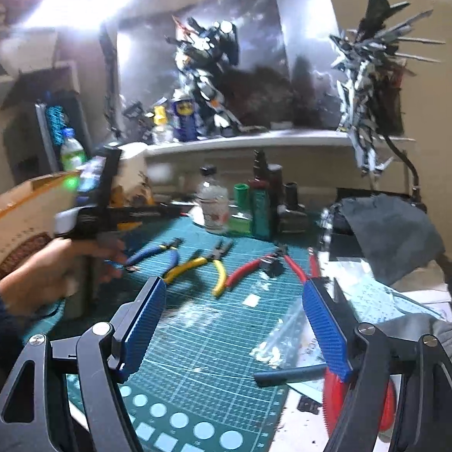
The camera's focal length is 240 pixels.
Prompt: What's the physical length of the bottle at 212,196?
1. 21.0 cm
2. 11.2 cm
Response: 2.

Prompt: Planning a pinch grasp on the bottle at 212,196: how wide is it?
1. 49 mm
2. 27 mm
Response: 1.

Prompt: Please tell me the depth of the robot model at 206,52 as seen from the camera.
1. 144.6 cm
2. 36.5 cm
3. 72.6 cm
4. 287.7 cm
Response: 2.

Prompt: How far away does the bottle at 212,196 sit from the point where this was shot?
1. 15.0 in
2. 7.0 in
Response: 1.

